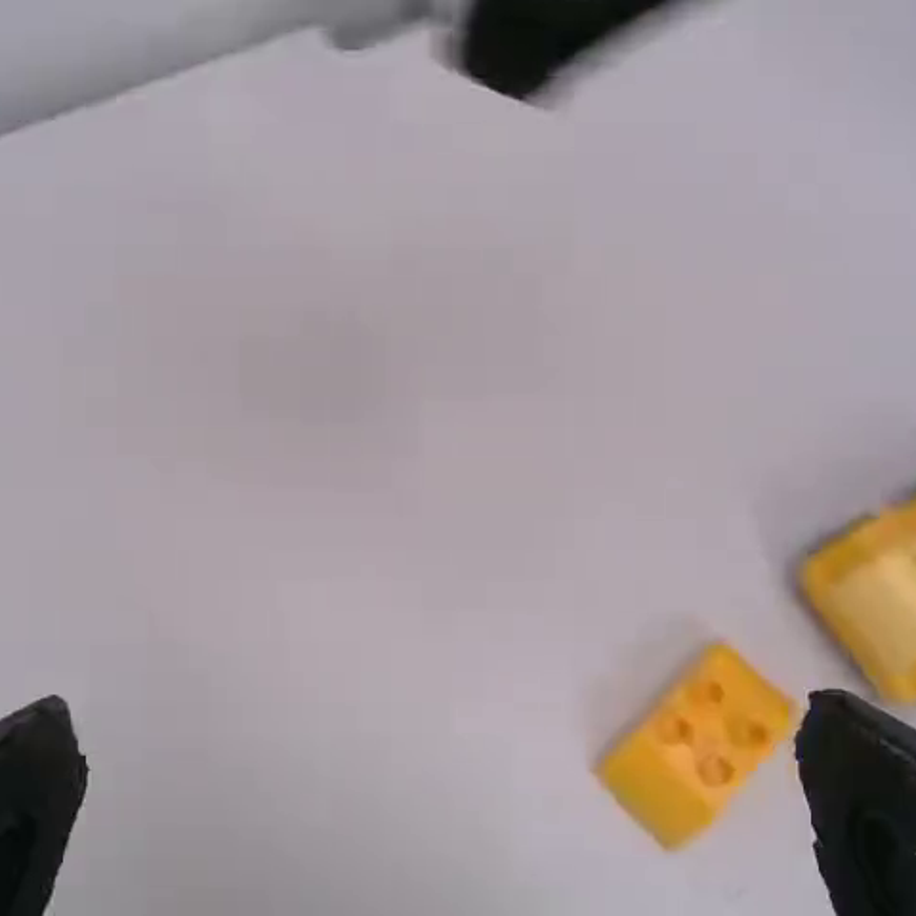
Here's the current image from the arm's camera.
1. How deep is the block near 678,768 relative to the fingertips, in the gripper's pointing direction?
~0.089 m
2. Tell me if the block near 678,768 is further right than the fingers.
yes
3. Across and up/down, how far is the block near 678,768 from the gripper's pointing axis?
right by 0.071 m and down by 0.106 m
